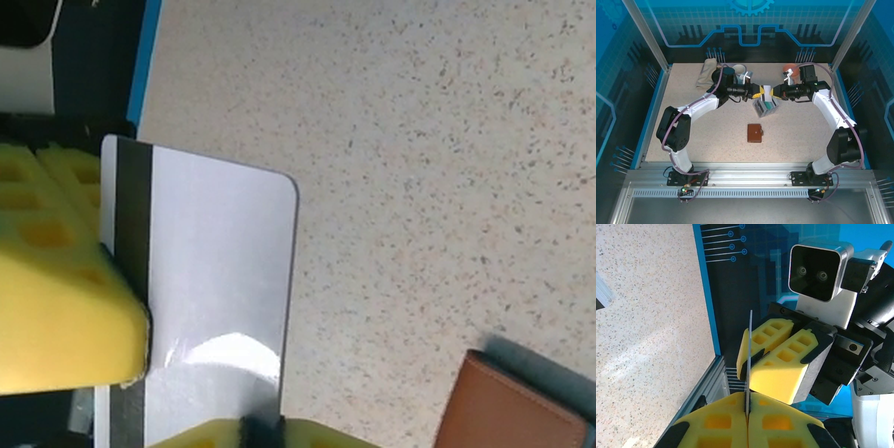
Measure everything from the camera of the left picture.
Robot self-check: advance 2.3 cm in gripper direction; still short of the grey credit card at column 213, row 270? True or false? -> false
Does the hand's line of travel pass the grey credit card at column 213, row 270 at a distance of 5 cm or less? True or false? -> true
